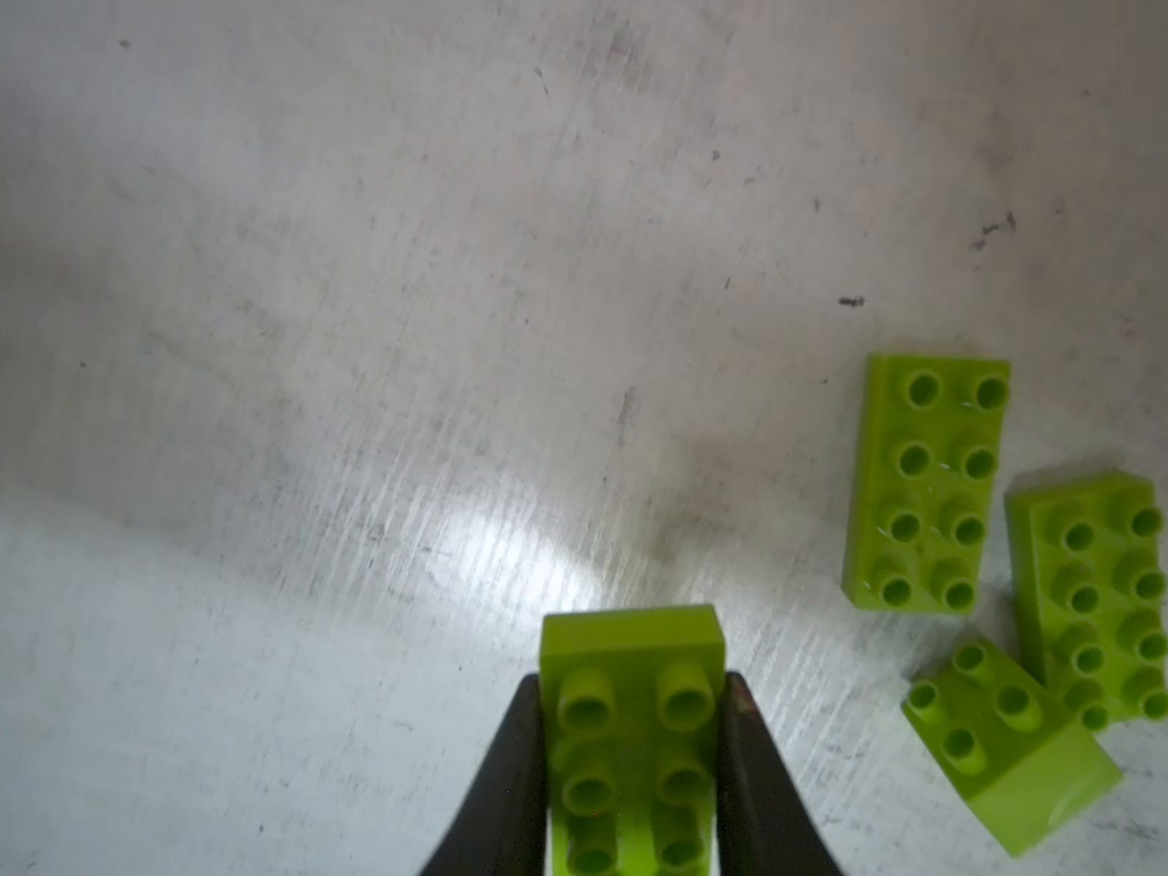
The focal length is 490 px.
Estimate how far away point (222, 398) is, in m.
0.135
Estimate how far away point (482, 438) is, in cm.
13.7
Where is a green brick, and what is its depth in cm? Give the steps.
Position in the image: (934, 403)
Opposite edges: (856, 475), (991, 491)
Apparent span = sqrt((991 - 856)^2 + (491 - 475)^2) = 136 px
True span: about 3.5 cm
Distance from the camera = focal length * true span / apparent span = 490 * 3.5 / 136 = 12.6 cm
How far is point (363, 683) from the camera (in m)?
0.147
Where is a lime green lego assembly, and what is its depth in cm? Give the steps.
Position in the image: (1026, 768)
Opposite edges: (952, 783), (1056, 701)
Apparent span = sqrt((1056 - 952)^2 + (783 - 701)^2) = 132 px
True span: about 3.1 cm
Distance from the camera = focal length * true span / apparent span = 490 * 3.1 / 132 = 11.5 cm
